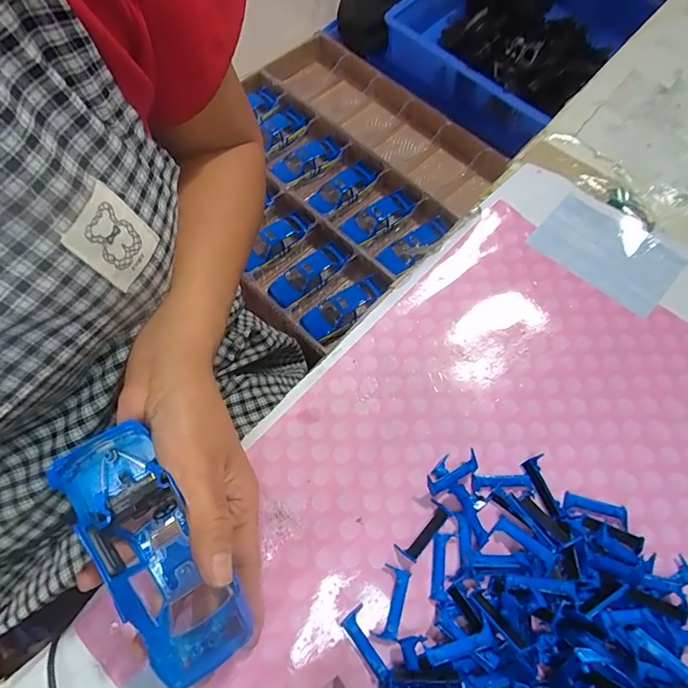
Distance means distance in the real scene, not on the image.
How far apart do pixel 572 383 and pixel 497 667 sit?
0.18 meters

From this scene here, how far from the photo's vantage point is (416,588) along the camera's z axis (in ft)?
0.89

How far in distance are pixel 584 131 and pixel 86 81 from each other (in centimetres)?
44.0

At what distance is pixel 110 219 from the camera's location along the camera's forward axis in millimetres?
225

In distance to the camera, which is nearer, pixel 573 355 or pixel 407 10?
pixel 573 355

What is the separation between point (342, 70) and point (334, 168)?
257 millimetres

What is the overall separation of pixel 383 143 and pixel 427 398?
0.66 m

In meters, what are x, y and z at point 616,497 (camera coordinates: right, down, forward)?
(0.174, 0.098, 0.290)

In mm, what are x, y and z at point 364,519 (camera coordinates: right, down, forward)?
(13, 110, 287)

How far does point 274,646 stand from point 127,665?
0.08m

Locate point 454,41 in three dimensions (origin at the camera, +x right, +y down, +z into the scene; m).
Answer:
(0.206, -0.563, 0.846)

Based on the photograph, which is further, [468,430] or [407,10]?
[407,10]

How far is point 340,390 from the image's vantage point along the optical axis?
32.7 centimetres

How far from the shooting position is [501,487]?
291mm

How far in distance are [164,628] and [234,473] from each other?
0.09 meters

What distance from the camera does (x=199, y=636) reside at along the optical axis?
0.801ft

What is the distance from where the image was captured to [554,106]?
68.4 centimetres

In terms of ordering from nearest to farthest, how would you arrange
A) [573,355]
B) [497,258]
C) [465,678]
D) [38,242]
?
[38,242], [465,678], [573,355], [497,258]

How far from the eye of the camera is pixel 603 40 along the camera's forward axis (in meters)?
0.70

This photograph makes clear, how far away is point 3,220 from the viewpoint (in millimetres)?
189

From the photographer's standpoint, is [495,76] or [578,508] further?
[495,76]

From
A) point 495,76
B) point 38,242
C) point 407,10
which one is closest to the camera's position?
point 38,242

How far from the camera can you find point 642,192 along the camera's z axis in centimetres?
41.3
